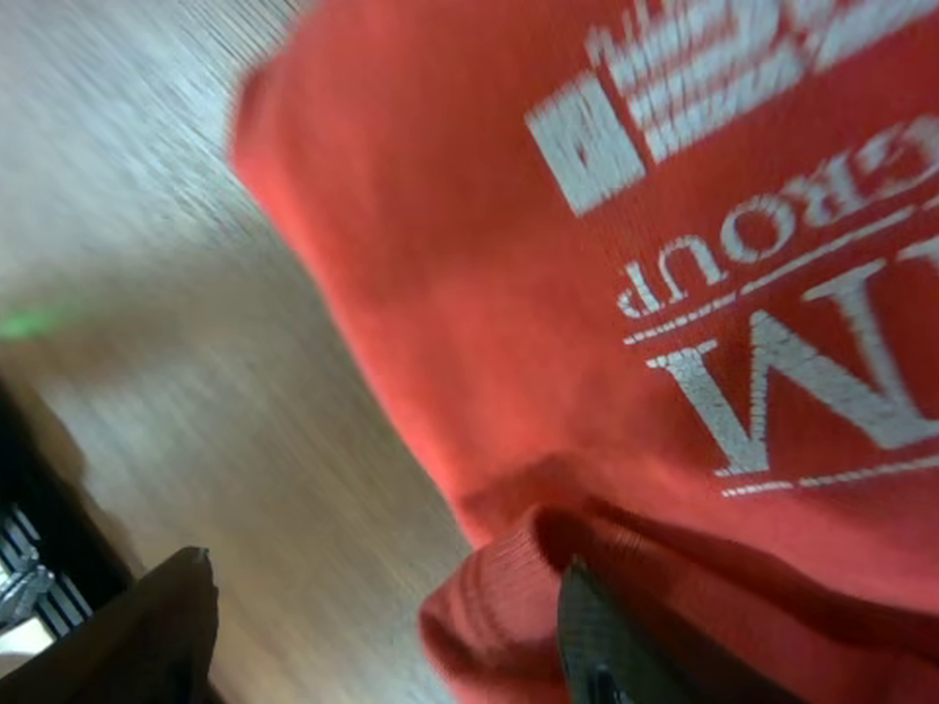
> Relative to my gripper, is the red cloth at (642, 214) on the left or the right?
right
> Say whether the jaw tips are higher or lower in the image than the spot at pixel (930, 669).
higher
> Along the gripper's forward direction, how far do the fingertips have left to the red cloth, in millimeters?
15mm
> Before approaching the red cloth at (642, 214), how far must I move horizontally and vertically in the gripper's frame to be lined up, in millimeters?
right 35mm, up 52mm
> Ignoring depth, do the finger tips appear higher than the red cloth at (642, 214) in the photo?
no
